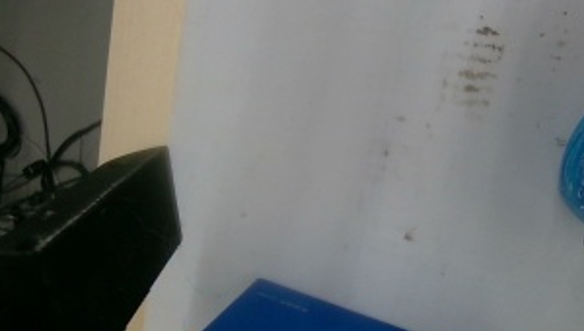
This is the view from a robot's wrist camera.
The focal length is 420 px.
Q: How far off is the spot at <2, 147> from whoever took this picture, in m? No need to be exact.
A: Approximately 1.38 meters.
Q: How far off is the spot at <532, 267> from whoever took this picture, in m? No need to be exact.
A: Approximately 0.33 meters.
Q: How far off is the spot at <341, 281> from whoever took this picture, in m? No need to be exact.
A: Approximately 0.39 meters.
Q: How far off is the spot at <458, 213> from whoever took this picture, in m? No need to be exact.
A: Approximately 0.34 meters.
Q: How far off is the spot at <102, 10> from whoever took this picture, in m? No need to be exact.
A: Approximately 1.19 meters.
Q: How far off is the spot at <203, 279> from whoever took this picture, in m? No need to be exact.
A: Approximately 0.44 meters.
